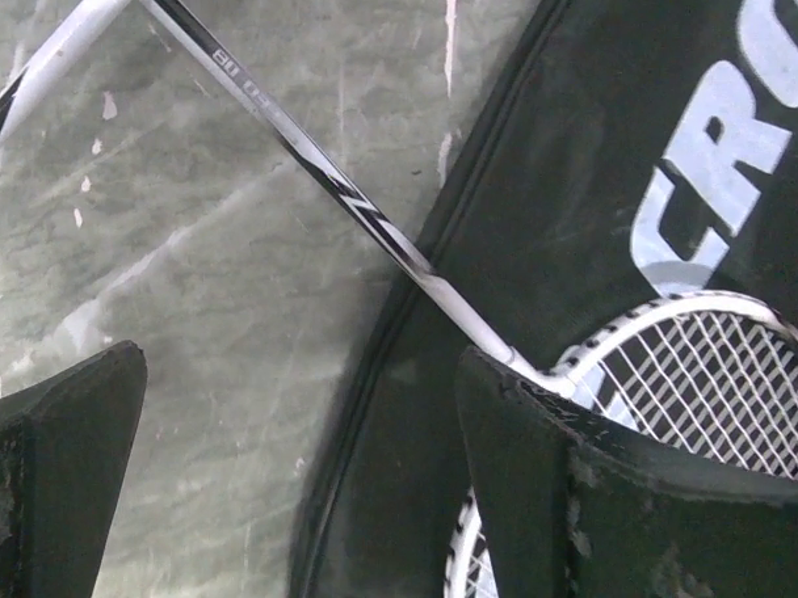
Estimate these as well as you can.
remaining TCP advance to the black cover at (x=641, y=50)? 10.2 centimetres.
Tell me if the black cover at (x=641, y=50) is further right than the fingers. Yes.
